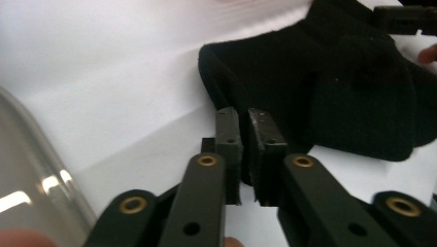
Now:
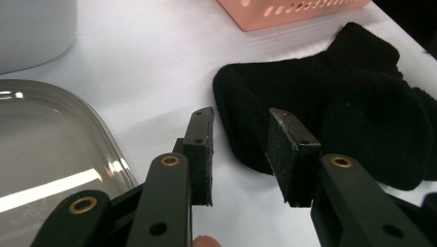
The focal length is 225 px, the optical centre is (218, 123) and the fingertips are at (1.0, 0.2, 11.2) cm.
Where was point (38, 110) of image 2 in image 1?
out of view
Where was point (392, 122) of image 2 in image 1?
[379, 90]
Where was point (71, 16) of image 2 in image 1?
out of view
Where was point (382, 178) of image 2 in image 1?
[378, 153]
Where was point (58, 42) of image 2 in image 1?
out of view
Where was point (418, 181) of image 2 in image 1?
[408, 152]
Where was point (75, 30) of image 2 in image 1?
out of view
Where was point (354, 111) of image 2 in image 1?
[341, 87]
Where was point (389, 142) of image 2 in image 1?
[377, 112]
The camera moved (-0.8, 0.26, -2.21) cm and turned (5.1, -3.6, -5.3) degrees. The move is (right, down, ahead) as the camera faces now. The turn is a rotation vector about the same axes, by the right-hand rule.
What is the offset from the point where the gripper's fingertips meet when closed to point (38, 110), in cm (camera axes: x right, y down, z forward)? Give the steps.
In image 1: out of view, so can't triangulate
Depth by eye ~ 9.7 cm
Right of the camera = (x - centre x) * depth / focal length = (38 - 218) * 9.7 / 225 = -7.8 cm
Down from the camera = (y - centre y) * depth / focal length = (110 - 123) * 9.7 / 225 = -0.6 cm
Offset = (right, down, depth) - fingertips = (-7.8, -0.6, 9.7) - (1.0, 0.2, 11.2) = (-8.8, -0.8, -1.5) cm
If I closed now, would that point be between the fingertips? no
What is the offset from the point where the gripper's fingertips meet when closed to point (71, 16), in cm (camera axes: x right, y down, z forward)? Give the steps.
In image 1: out of view, so can't triangulate
Depth by eye ~ 10.4 cm
Right of the camera = (x - centre x) * depth / focal length = (71 - 218) * 10.4 / 225 = -6.8 cm
Down from the camera = (y - centre y) * depth / focal length = (16 - 123) * 10.4 / 225 = -4.9 cm
Offset = (right, down, depth) - fingertips = (-6.8, -4.9, 10.4) - (1.0, 0.2, 11.2) = (-7.8, -5.1, -0.8) cm
If I closed now, would that point be between the fingertips? no
